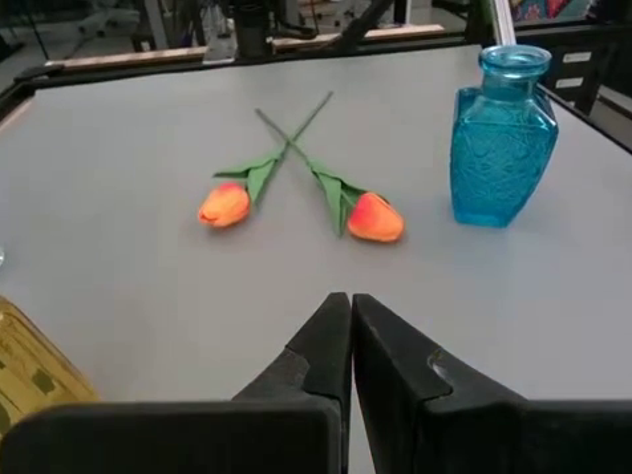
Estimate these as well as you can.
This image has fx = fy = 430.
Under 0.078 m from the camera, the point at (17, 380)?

no

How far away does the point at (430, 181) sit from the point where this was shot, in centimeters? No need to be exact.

41 cm.

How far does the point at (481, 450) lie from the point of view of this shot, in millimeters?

It's roughly 42 mm from the lens.

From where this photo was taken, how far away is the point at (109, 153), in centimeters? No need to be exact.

Close to 49 cm.

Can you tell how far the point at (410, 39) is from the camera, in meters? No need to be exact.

0.74 m from the camera.

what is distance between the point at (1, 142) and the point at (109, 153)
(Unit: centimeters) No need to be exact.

About 17 cm apart.

